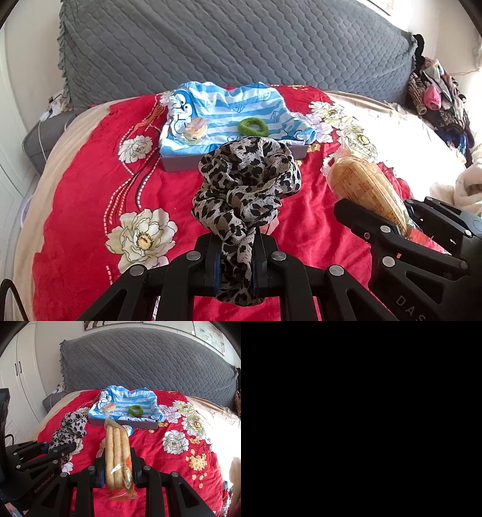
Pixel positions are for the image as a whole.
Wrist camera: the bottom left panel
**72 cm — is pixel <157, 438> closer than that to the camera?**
Yes.

